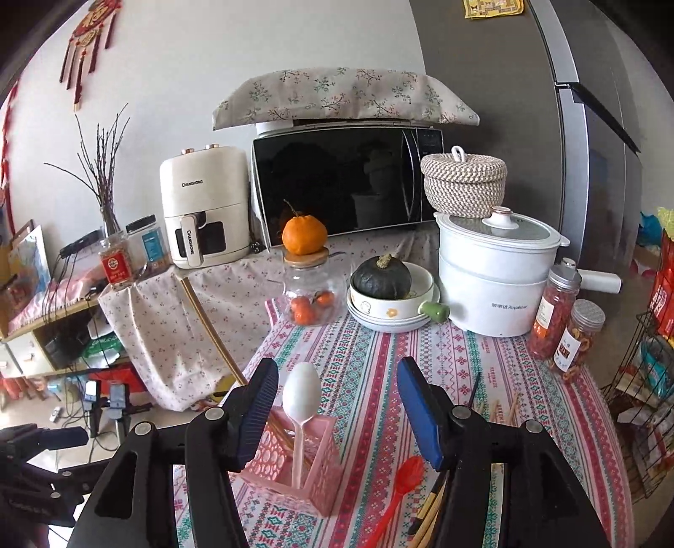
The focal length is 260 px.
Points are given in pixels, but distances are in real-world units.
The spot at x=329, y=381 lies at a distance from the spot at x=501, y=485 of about 27.0 cm.
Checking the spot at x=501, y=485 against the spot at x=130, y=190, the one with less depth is the spot at x=501, y=485.
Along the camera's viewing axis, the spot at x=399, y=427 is 28.0 cm out.
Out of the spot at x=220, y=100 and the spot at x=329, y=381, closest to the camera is the spot at x=329, y=381.
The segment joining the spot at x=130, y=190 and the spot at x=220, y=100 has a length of 42.2 cm.
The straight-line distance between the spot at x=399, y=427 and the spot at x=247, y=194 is 59.8 cm.
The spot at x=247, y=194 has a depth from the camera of 58.9 cm.
